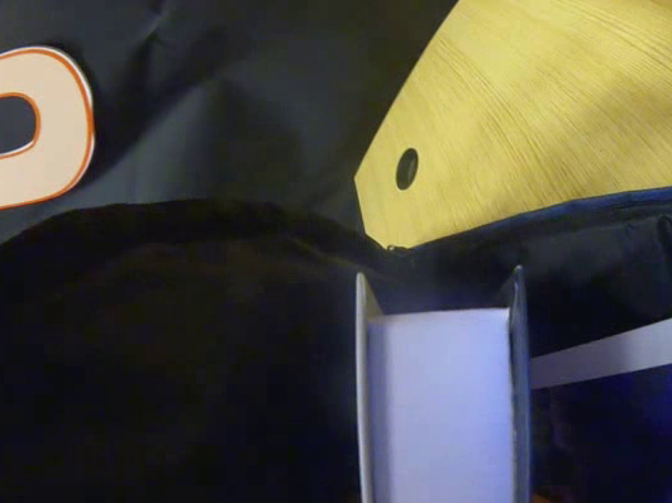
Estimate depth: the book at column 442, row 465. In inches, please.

Maybe 3.1 inches.

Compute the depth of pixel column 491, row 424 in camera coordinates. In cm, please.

I'd say 8.0 centimeters.

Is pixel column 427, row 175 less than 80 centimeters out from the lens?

Yes.

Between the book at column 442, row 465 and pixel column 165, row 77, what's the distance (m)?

Looks like 0.484 meters.

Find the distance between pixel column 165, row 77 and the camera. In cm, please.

39.7 centimeters or so.

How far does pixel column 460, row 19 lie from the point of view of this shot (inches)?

The depth is 15.9 inches.

